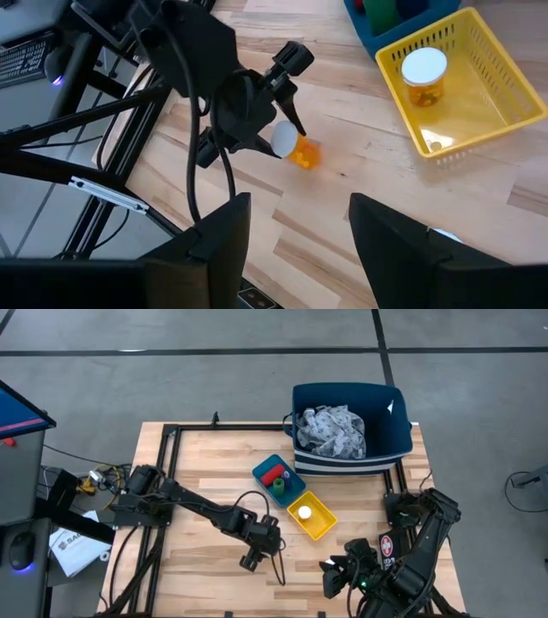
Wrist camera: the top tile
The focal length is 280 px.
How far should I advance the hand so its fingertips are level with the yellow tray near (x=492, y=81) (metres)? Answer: Estimated 0.232m.
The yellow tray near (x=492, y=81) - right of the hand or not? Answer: Yes.
